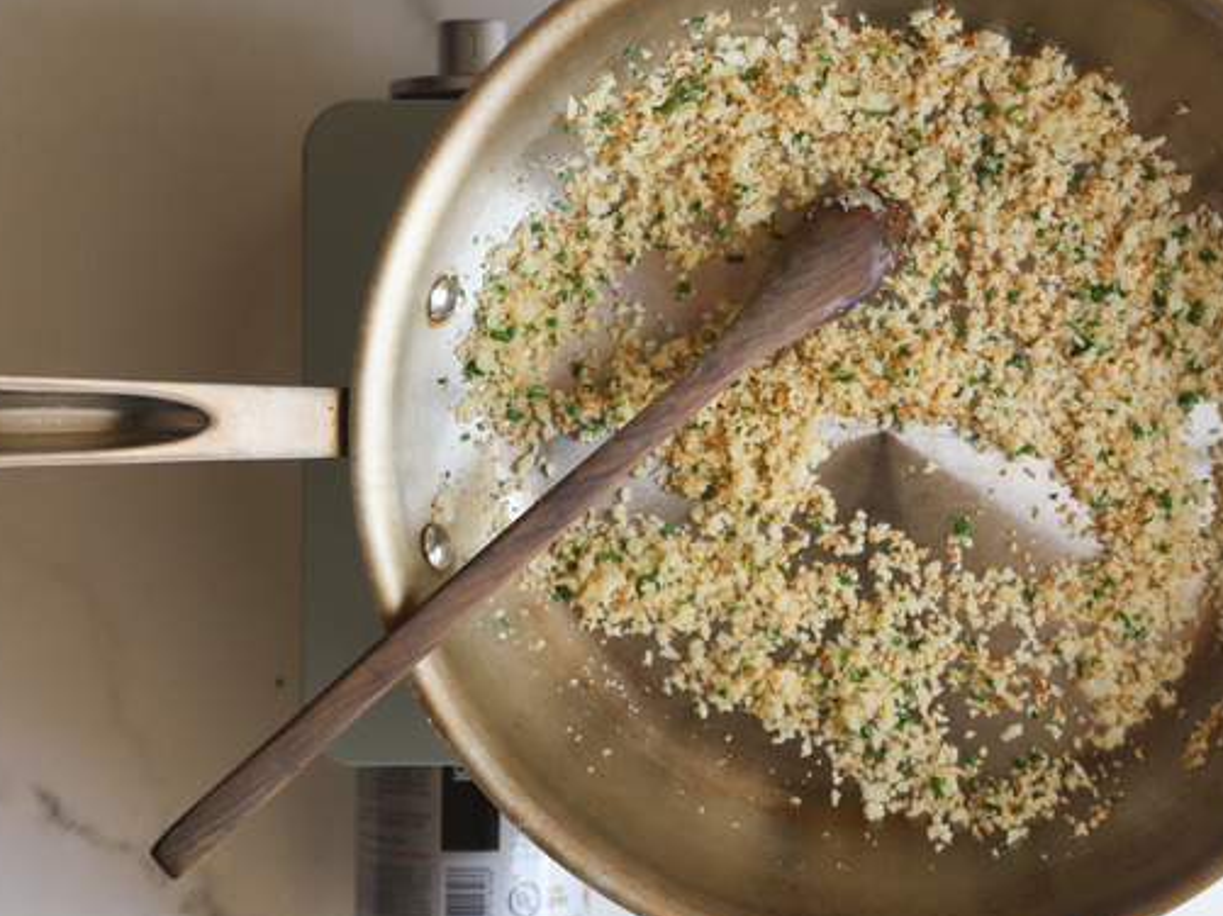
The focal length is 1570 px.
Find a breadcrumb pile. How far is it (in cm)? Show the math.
Position in the image: (958, 347)
Edges: (629, 54), (1141, 719)
Span in pixels = √((1141 − 629)² + (719 − 54)²) = 839 px
Physical span ≈ 24.2 cm
Distance = focal length × physical span ÷ span in pixels = 1570 × 24.2 ÷ 839 = 45.3 cm
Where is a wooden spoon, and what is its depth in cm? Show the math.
Position in the image: (751, 337)
Edges: (159, 863), (890, 205)
Span in pixels = √((890 − 159)² + (863 − 205)²) = 984 px
Physical span ≈ 25.3 cm
Distance = focal length × physical span ÷ span in pixels = 1570 × 25.3 ÷ 984 = 40.4 cm
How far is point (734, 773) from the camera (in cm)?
46.3
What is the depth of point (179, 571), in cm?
48.3
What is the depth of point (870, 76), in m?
0.454
